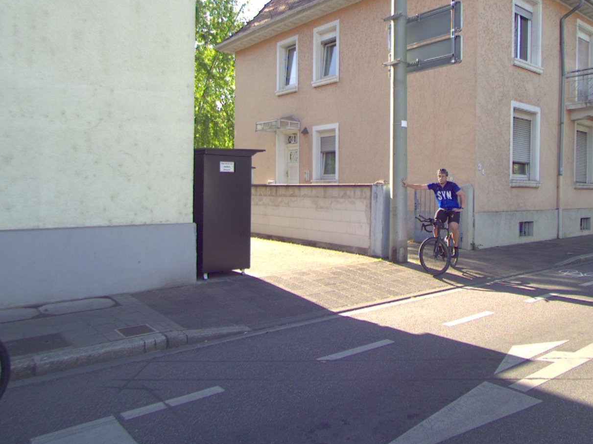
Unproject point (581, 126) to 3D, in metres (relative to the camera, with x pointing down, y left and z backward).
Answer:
(-3.13, -9.69, -16.00)

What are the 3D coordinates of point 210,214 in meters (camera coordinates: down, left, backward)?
(-0.12, 1.31, -7.48)

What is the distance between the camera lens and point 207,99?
3152 centimetres

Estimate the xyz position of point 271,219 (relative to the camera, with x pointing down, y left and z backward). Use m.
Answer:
(-0.08, 0.67, -13.00)

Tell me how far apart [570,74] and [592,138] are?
2.89 metres

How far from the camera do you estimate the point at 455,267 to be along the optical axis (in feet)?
30.7

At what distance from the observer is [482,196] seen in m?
12.1

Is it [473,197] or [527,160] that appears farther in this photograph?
[527,160]

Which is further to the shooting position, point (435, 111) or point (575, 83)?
point (575, 83)

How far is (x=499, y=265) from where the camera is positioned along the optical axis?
9888mm

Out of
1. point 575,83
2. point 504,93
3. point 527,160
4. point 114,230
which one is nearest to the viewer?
point 114,230

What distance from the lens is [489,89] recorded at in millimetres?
12049

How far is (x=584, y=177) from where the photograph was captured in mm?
16367

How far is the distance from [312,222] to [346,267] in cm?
308

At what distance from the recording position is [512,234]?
42.5 feet

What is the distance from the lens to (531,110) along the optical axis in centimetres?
1380

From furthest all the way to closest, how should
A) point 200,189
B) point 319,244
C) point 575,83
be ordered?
point 575,83, point 319,244, point 200,189

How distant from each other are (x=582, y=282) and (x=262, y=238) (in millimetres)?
7454

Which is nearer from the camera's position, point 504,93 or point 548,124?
point 504,93

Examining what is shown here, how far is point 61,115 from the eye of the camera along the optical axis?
6.13m

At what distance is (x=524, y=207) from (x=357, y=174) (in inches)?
195

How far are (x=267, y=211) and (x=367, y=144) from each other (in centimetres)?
396

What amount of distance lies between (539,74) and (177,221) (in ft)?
38.1
